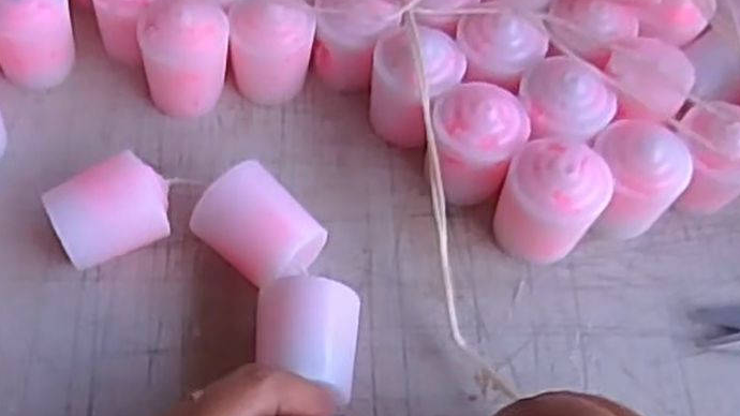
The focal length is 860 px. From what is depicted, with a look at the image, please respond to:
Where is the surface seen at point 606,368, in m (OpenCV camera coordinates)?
(0.091, 0.063, 0.348)

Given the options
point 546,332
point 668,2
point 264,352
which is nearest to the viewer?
point 264,352

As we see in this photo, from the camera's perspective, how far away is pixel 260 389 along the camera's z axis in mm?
269

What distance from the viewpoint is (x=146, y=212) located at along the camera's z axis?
32.8 centimetres

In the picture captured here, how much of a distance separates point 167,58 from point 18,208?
0.295 ft

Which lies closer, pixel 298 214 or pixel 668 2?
pixel 298 214

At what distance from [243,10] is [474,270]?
0.486 ft

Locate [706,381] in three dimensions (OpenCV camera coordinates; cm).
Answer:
(13.0, 6.8, 35.2)

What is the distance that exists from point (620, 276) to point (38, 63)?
0.873 feet

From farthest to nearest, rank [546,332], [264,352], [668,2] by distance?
[668,2] > [546,332] > [264,352]

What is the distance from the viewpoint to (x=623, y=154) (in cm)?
35.1

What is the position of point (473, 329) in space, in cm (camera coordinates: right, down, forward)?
(4.0, 4.9, 34.9)

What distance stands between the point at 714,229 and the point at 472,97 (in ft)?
0.407

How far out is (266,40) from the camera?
0.366 m

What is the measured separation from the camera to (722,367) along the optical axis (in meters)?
0.356

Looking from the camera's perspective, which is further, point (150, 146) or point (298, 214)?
point (150, 146)

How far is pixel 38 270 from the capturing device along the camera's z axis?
335 mm

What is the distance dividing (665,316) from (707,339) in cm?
1.8

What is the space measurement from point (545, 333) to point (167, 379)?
0.151 metres

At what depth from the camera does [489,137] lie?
1.130 feet

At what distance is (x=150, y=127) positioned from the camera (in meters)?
0.378

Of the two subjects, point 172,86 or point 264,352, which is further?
point 172,86

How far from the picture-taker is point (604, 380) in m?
0.346
